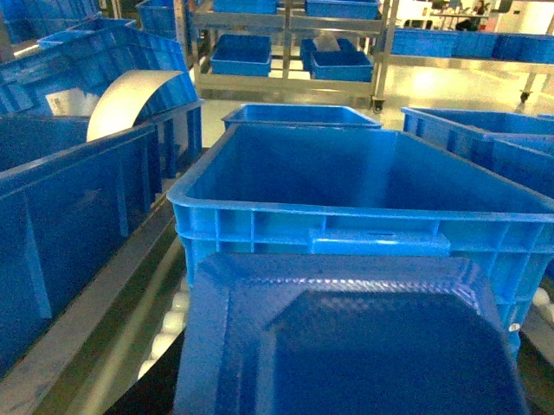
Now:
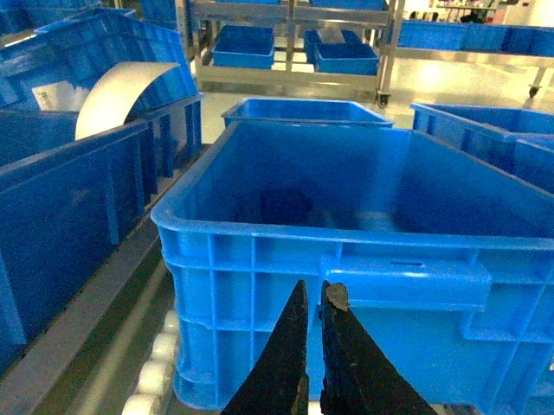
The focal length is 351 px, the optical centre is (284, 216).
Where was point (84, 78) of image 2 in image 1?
[94, 85]
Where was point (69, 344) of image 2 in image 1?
[90, 317]
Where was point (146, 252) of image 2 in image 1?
[153, 244]
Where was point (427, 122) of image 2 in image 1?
[416, 124]
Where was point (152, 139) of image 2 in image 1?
[157, 142]
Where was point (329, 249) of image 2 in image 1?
[316, 223]
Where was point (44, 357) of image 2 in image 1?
[70, 327]
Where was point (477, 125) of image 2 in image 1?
[461, 127]
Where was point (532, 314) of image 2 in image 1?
[489, 278]
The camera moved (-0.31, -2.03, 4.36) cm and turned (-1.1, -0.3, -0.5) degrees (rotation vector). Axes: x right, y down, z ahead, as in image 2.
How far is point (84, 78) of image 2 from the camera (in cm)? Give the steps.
In image 1: (94, 85)
Lens distortion: small
Corrected for the turn = (94, 85) rotated by (1.1, 0.3, 0.5) degrees = (96, 76)
Shift in x = 96 - 84 = 12 px
Pixels from centre = 96 - 284 = -188 px
Depth = (focal length * move right - pixels from centre * move ahead) / shift = (351 * (-0.31) - (-188) * 4.36) / 12 = (-108.81 - (-819.68)) / 12 = 710.87 / 12 = 59.2 cm
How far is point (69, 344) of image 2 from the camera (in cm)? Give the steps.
In image 1: (90, 317)
Lens distortion: small
Corrected for the turn = (90, 317) rotated by (1.1, 0.3, 0.5) degrees = (93, 308)
Shift in y = 308 - 344 = -36 px
Pixels from centre = 308 - 216 = 92 px
Depth = (focal length * move down - pixels from centre * move ahead) / shift = (351 * (-2.03) - 92 * 4.36) / (-36) = (-712.53 - 401.12) / (-36) = -1113.65 / (-36) = 30.9 cm
